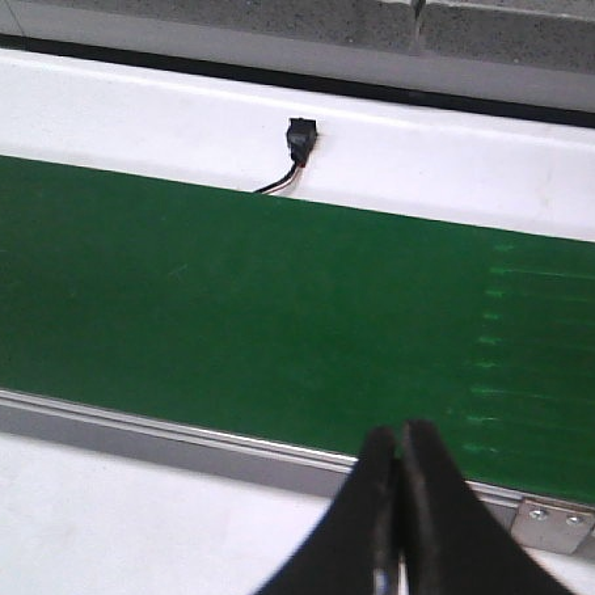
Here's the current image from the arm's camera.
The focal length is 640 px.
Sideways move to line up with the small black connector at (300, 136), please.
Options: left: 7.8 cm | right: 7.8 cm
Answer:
left: 7.8 cm
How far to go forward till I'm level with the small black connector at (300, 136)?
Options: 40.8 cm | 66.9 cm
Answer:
40.8 cm
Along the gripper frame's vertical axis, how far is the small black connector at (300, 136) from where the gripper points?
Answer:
up: 1.4 cm
